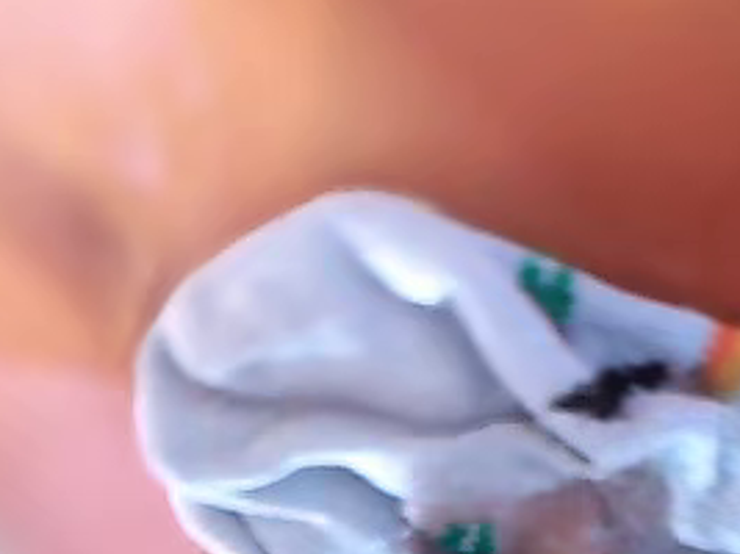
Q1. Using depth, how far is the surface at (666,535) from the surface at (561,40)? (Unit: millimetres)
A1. 47 millimeters

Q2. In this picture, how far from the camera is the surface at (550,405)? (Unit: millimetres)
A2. 116 millimeters

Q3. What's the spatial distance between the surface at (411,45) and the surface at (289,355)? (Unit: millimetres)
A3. 33 millimeters

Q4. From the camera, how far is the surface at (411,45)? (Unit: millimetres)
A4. 116 millimeters

